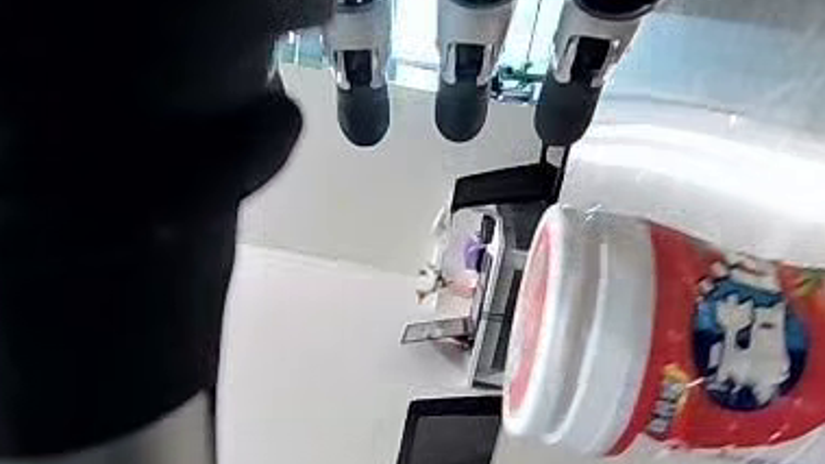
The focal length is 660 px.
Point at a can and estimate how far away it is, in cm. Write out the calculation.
Position in the image: (660, 340)
Edges: (725, 458), (762, 259)
Size in pixels = sqrt((762 - 725)^2 + (458 - 259)^2) = 202 px
Real size ≈ 4.4 cm
Distance = focal length * real size / size in pixels = 660 * 4.4 / 202 = 14.4 cm
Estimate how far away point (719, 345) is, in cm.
13.4
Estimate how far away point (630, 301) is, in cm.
13.5
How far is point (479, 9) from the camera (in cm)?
15.2
